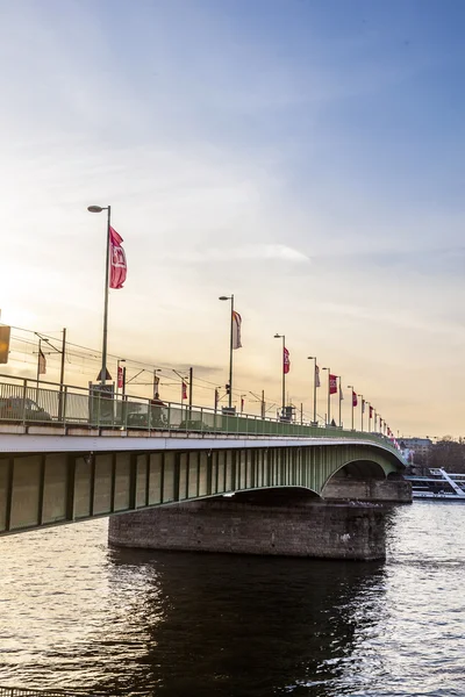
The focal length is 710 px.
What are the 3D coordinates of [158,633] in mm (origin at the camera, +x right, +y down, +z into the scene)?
(-3519, 13604, 33906)

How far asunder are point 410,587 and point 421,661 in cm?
1640

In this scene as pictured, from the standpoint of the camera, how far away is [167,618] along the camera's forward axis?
36.6m

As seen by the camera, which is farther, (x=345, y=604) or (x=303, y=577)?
(x=303, y=577)

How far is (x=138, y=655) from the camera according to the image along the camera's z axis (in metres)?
30.4

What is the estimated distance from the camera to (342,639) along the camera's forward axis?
34.4 m

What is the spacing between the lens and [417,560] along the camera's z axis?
190ft

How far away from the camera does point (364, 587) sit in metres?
46.5

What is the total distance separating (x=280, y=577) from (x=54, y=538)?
2291 centimetres

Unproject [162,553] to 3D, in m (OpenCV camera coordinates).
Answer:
(-5.69, 16.61, 57.59)

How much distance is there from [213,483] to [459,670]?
45.6 feet

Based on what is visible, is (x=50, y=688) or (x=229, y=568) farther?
(x=229, y=568)

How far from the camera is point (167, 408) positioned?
29391 millimetres

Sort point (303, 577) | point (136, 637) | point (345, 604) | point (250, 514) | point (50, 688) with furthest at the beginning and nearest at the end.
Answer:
point (250, 514)
point (303, 577)
point (345, 604)
point (136, 637)
point (50, 688)

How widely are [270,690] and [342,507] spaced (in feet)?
104

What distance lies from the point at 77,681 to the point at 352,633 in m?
14.8

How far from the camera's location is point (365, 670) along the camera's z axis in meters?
29.9

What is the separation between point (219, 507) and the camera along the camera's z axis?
193ft

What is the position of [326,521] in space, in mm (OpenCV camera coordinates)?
(7581, 13986, 57625)

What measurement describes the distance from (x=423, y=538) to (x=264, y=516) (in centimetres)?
2437

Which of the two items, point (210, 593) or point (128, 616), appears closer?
point (128, 616)

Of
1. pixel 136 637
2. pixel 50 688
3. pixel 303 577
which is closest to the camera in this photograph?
pixel 50 688

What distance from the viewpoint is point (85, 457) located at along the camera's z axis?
23500 millimetres
